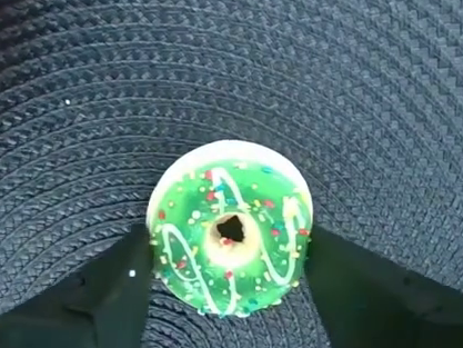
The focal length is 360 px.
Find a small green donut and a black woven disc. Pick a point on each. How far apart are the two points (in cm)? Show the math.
Small green donut: pixel (229, 211), depth ~ 9.5 cm
Black woven disc: pixel (369, 72), depth ~ 10.5 cm
Difference in the image plane ~ 5.8 cm
Depth difference = 10.5 - 9.5 = 1.0 cm
Total distance = sqrt(difference in the image plane**2 + depth difference**2) = sqrt(5.8**2 + 1.0**2) = 5.9 cm
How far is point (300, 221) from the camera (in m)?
0.095
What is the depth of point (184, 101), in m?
0.108
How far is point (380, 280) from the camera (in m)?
0.070
